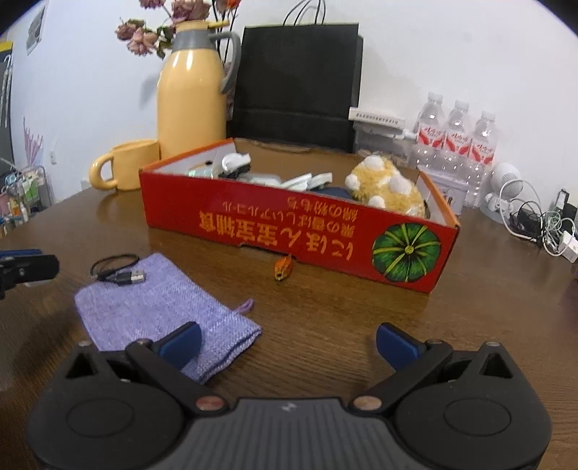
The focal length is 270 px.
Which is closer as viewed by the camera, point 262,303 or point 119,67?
point 262,303

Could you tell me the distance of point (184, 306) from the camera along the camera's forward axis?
187 mm

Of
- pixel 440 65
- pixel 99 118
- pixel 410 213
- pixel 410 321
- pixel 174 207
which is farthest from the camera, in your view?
pixel 99 118

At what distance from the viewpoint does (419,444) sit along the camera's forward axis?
0.039 meters

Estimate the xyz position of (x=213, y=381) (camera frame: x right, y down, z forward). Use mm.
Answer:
(-45, 72, 144)

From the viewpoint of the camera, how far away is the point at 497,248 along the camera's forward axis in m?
0.339

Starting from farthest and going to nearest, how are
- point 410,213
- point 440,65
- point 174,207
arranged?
point 440,65 → point 174,207 → point 410,213

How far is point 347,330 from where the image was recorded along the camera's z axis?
18.7 cm

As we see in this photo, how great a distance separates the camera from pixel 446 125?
0.443 meters

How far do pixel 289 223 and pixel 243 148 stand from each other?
0.275m

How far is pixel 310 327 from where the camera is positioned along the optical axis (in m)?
0.188

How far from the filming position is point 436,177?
1.373 ft

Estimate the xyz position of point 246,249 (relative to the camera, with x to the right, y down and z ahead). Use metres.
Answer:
(-0.044, -0.011, 0.267)

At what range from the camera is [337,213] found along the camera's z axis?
213 millimetres

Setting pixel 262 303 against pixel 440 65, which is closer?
pixel 262 303

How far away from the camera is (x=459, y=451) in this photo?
0.034 meters

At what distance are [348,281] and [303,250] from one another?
49mm

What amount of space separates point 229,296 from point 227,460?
0.572 feet

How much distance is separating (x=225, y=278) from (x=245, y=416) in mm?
182

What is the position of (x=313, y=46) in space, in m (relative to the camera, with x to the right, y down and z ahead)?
(0.045, -0.410, 0.392)

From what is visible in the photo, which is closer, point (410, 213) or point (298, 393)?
point (298, 393)

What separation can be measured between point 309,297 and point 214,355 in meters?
0.092

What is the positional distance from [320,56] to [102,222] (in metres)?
0.468
